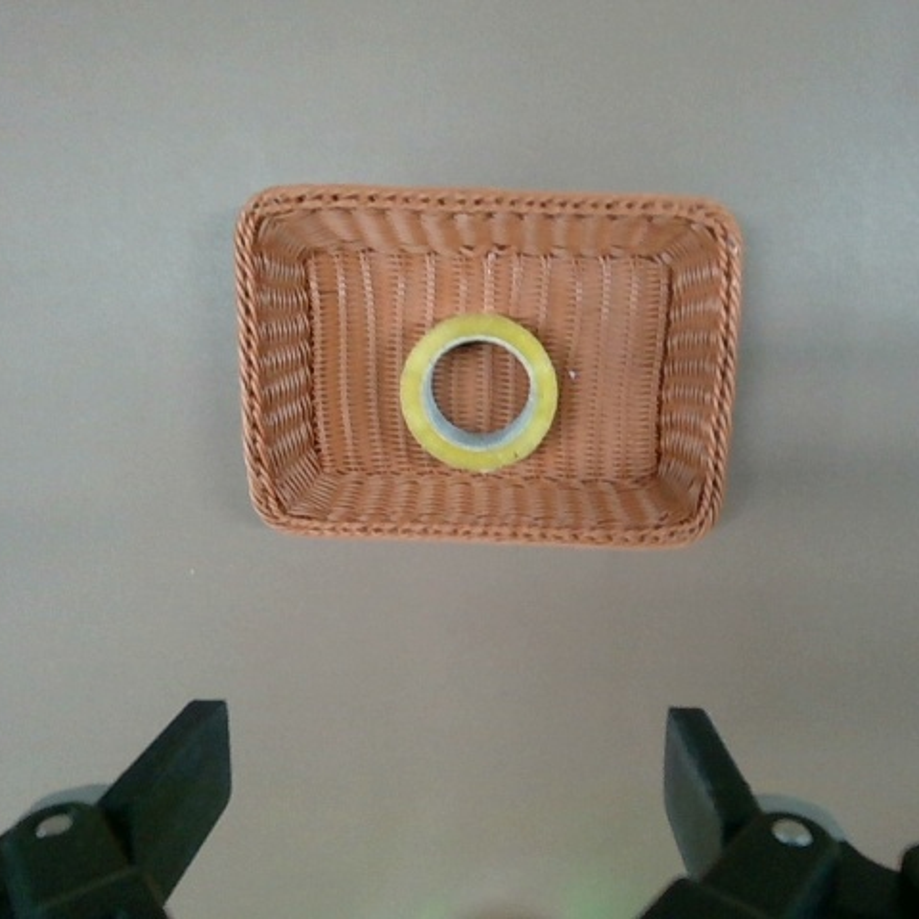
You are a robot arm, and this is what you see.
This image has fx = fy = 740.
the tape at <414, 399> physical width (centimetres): 11.5
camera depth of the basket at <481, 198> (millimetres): 497
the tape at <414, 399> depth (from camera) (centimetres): 54.1
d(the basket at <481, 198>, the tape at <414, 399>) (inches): 5.8
